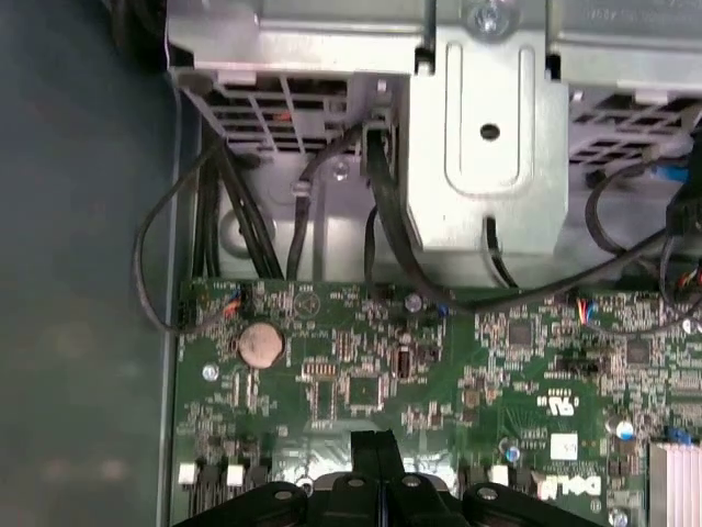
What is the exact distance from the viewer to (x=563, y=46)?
13.1 cm

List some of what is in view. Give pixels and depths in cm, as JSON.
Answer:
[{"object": "motherboard", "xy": [362, 384], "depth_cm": 20.5}]

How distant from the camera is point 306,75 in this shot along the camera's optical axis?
13.5 cm

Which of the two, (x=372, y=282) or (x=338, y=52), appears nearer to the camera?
(x=338, y=52)

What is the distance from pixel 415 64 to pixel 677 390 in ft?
0.652

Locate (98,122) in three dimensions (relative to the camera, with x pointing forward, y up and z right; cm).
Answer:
(13.9, 4.7, -8.1)

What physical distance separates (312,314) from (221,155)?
0.088 meters

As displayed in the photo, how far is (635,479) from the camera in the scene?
0.206 m

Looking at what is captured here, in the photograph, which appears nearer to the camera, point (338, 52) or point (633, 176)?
point (338, 52)

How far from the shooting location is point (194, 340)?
205mm

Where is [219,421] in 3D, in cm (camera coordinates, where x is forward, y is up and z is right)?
(20.3, -7.2, -6.0)

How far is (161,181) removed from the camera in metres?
0.185

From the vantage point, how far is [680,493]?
0.198 meters

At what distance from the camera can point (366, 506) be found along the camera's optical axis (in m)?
0.093

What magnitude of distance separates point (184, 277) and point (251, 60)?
116 millimetres

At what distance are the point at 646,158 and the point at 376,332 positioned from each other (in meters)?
0.144

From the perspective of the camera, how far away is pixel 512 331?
20.8 centimetres

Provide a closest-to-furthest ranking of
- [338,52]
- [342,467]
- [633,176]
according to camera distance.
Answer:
[338,52]
[342,467]
[633,176]
